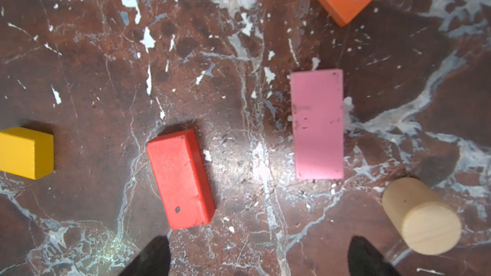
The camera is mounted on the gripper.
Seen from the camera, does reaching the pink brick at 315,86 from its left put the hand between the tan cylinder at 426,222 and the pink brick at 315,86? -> no
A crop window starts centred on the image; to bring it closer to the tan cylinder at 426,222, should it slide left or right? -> right
